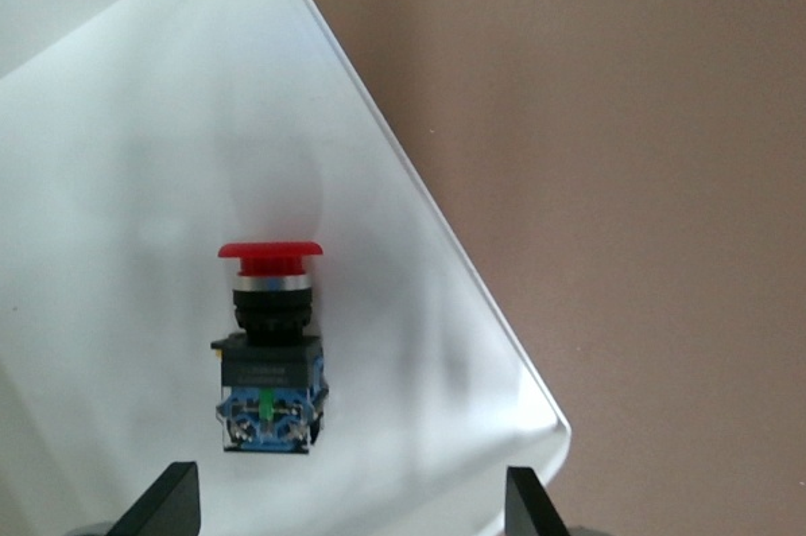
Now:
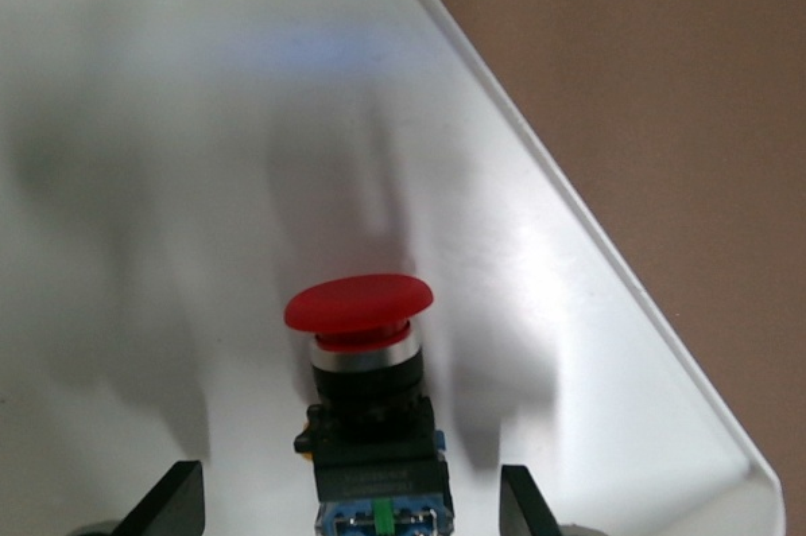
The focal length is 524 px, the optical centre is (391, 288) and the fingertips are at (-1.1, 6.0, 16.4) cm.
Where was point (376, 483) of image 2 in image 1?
[262, 375]
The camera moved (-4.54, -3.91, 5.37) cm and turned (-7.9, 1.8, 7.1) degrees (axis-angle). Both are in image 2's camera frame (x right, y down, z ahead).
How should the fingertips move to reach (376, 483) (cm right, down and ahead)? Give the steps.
In image 1: (262, 375)
Lens distortion: small
Corrected for the turn = (262, 375) rotated by (7.9, -1.8, -7.1) degrees = (254, 319)
Disparity in y = 319 − 483 = -164 px
Pixels from centre = 319 − 288 = 31 px
Depth = (focal length × move down − pixels from centre × move ahead) ÷ disparity = (524 × (-3.91) − 31 × 5.37) ÷ (-164) = (-2048.84 − 166.47) ÷ (-164) = -2215.31 ÷ (-164) = 13.5 cm
Right of the camera = (x − centre x) × depth ÷ focal length = (376 − 391) × 13.5 ÷ 524 = -0.4 cm
Down from the camera = (y − centre y) × depth ÷ focal length = (483 − 288) × 13.5 ÷ 524 = 5.0 cm
Offset = (right, down, depth) − fingertips = (-0.4, 5.0, 13.5) − (-1.1, 6.0, 16.4) = (0.7, -1.0, -2.9) cm
Between the fingers? maybe
